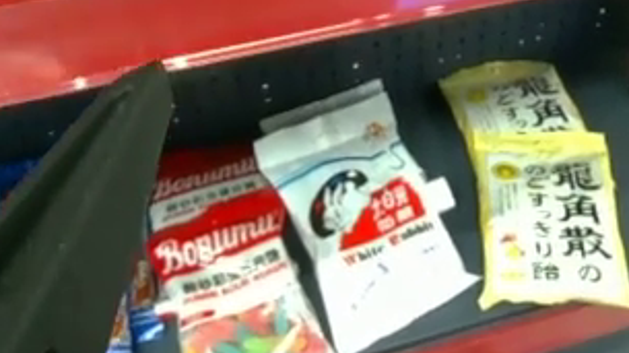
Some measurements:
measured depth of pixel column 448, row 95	73.6 cm
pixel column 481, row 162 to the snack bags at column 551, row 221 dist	9.4 cm
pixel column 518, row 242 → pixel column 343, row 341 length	17.8 cm
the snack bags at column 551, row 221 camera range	61.4 cm
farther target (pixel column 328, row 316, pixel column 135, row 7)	Pixel column 328, row 316
